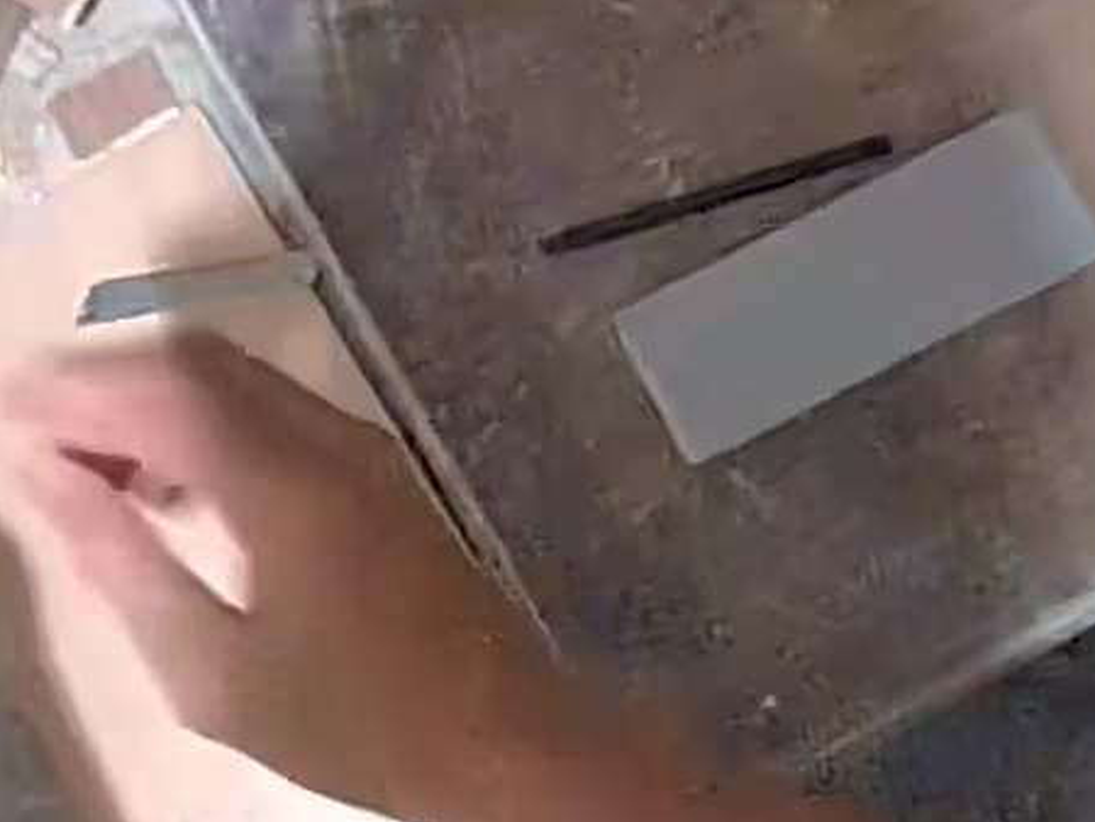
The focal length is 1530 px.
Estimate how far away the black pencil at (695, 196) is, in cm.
57.5
